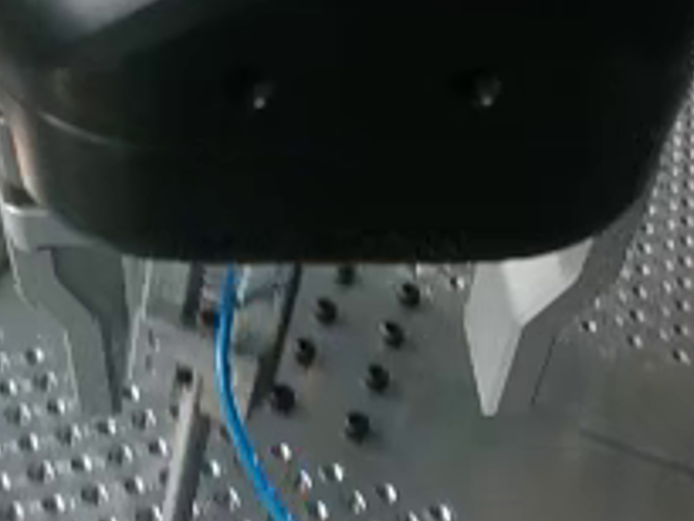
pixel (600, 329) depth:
19 in.
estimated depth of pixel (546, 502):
15 in.
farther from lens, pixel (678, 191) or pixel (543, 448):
Pixel (678, 191).
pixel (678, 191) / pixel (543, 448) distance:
10 in.
